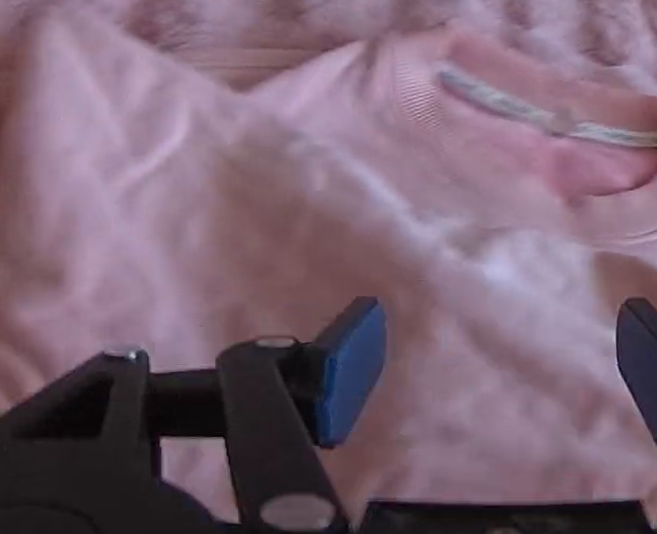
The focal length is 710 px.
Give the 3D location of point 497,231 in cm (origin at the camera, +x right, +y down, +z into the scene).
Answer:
(6.9, -1.4, 28.3)

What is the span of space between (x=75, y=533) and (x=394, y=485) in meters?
0.16

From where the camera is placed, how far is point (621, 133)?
0.35m

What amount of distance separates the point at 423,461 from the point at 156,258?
11.0 cm

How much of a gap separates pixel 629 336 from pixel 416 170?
0.624ft

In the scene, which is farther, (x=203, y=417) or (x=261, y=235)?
(x=261, y=235)

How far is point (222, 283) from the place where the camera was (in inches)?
9.60

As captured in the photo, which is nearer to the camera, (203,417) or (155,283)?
(203,417)

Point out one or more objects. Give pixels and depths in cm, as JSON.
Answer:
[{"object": "sweatshirt", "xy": [185, 207], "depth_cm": 25.3}]

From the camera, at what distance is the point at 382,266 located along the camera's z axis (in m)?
0.24

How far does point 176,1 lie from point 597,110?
0.23 meters

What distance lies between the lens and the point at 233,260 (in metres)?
0.25

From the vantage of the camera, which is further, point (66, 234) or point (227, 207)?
point (227, 207)

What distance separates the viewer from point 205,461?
0.20 m

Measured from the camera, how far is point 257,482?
7.2 cm

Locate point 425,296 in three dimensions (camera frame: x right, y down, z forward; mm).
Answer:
(32, 10, 236)

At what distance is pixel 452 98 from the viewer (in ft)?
1.10

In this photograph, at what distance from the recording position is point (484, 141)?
0.33m
